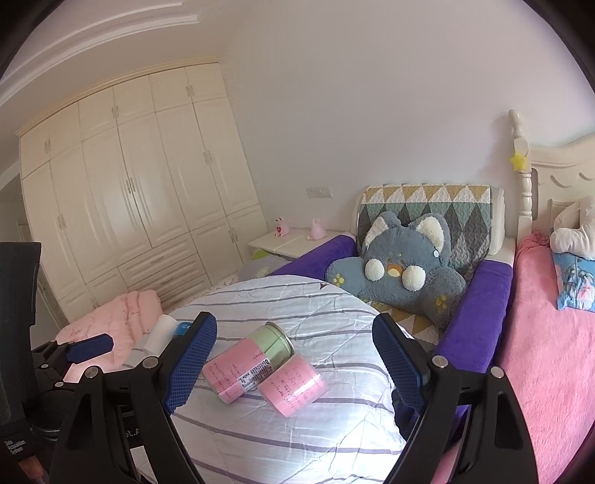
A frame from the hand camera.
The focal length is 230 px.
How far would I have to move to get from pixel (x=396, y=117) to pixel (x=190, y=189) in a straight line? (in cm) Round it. 183 centimeters
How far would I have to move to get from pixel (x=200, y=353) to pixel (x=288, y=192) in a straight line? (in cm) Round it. 190 centimeters
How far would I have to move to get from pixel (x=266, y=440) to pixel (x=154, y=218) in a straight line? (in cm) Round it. 210 centimeters
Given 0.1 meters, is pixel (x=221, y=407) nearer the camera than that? nope
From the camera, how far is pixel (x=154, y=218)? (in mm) 1813 millimeters
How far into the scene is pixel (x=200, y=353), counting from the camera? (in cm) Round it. 9 centimeters
